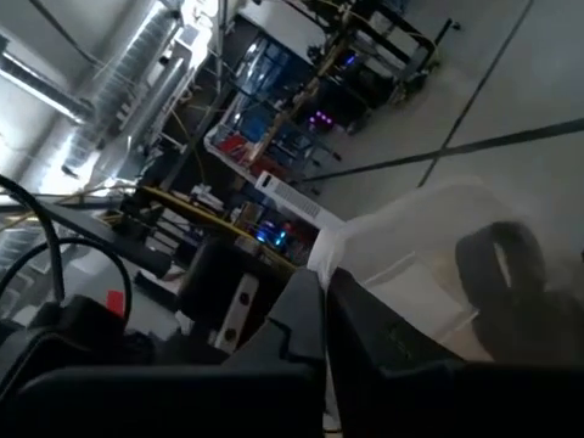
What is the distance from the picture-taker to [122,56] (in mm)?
4097

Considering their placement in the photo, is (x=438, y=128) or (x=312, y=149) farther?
(x=312, y=149)

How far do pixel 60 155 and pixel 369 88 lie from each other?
334.1 centimetres

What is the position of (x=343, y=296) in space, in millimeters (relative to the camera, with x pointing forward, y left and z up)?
(84, -11, -16)

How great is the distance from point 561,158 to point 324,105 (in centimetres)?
330.9

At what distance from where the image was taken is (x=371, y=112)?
463.2 centimetres

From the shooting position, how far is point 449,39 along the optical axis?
376.6 centimetres

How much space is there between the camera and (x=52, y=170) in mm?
4004

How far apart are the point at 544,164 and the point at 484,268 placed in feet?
6.26

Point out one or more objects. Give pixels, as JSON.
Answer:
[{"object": "black bands", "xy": [494, 263]}]

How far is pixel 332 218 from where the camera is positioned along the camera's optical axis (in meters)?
3.20

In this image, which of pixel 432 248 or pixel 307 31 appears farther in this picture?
pixel 307 31

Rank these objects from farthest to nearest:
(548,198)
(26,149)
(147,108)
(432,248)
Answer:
(147,108) > (26,149) > (548,198) > (432,248)

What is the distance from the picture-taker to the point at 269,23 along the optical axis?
503.4 centimetres

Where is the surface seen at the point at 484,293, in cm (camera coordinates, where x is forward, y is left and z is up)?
(12.8, -6.2, -2.4)

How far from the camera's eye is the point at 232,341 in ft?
0.62

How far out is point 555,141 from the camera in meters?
1.74

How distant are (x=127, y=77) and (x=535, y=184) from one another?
13.667 ft
